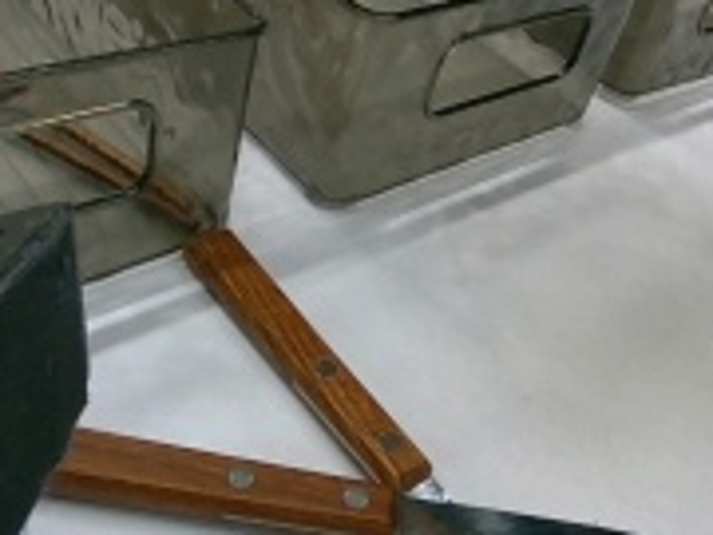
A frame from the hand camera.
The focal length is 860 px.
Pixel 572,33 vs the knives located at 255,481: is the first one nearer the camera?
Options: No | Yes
No
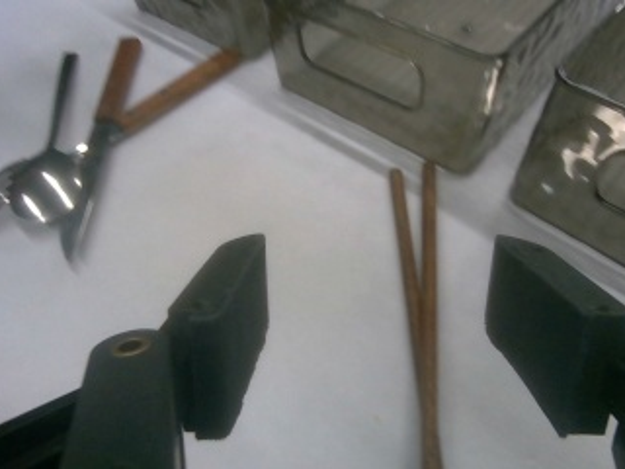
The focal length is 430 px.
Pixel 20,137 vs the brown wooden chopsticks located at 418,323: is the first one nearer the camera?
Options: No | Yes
No
